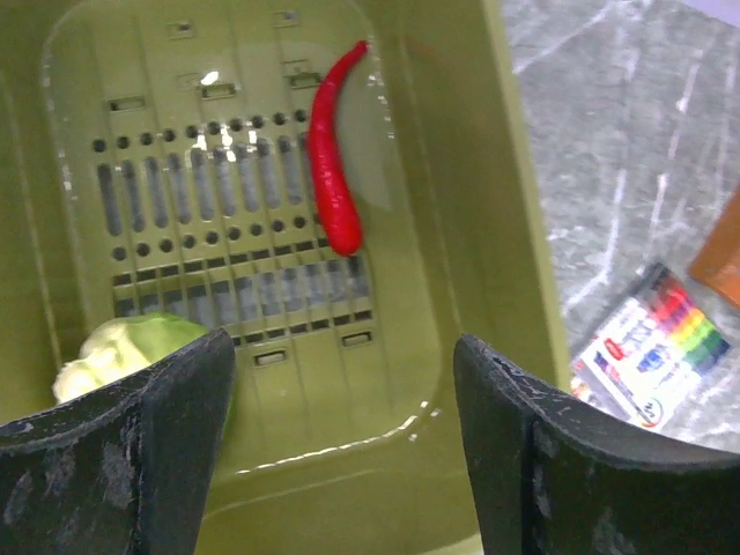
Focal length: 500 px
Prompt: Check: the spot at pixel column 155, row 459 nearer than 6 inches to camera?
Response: yes

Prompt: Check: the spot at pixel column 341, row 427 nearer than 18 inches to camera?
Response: yes

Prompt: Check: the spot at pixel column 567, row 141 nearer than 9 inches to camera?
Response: no

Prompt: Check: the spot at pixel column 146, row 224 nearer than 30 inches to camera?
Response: yes

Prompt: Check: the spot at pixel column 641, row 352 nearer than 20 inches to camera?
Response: yes

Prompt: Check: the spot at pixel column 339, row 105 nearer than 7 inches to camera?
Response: no

